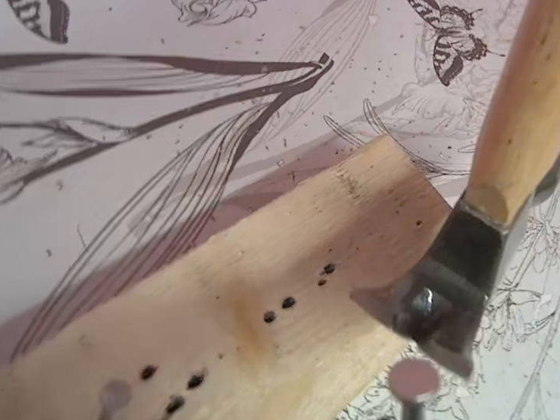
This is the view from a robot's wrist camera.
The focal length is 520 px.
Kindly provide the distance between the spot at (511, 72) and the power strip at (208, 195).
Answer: I can't find the power strip in this picture.
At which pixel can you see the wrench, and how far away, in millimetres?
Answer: This image doesn't seem to have a wrench in it.
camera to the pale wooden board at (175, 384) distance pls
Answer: approx. 196 millimeters
